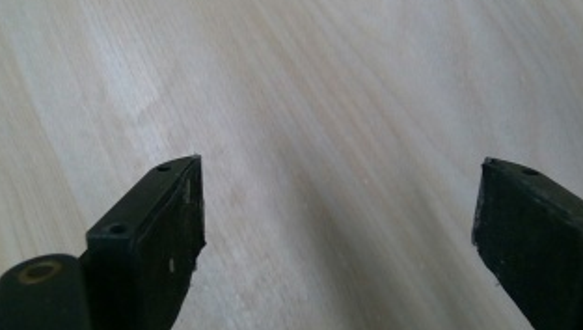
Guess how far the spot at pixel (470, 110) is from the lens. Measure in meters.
The camera is 0.132m from the spot at pixel (470, 110).
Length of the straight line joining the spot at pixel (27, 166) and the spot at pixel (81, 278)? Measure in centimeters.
It's about 11.5cm.
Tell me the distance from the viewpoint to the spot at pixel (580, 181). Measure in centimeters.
That's 12.5cm.
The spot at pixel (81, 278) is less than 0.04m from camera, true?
no
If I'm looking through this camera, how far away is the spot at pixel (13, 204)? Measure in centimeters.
The camera is 15.5cm from the spot at pixel (13, 204).
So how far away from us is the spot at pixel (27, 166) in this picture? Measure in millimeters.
The spot at pixel (27, 166) sits about 155mm away.
